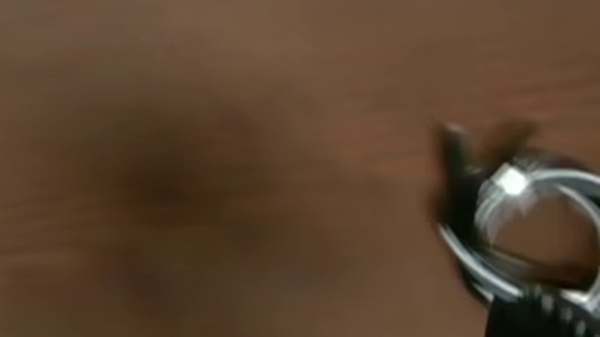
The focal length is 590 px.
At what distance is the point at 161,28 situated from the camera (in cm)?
43.4

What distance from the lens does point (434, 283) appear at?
1.194 ft

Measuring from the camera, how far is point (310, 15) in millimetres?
446

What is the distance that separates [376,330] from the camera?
0.350 metres

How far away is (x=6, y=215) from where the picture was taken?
1.191ft

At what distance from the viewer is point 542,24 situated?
45.3cm

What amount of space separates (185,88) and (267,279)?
14.7 centimetres

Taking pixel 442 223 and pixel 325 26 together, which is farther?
pixel 325 26

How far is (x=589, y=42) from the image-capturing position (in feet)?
1.466

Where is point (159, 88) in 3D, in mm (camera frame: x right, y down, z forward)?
(-101, -57, 411)

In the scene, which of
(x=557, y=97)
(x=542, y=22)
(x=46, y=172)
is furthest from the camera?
(x=542, y=22)

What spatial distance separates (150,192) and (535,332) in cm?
31.4

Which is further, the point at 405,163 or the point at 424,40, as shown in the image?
the point at 424,40

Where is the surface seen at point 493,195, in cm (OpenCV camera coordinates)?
(11.4, 1.5, 37.7)

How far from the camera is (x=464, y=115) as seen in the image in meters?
0.415

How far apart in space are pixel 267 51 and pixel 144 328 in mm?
209

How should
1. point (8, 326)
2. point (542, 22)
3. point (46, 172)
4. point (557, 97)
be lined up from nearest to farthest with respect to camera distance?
point (8, 326) → point (46, 172) → point (557, 97) → point (542, 22)

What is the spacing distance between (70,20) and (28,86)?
6.4cm

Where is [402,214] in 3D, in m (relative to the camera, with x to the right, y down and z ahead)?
(0.061, 0.027, 0.381)

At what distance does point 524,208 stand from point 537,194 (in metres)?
0.014

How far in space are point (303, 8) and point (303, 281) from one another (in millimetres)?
209

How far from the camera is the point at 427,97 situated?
0.419 metres

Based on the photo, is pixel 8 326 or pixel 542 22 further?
pixel 542 22
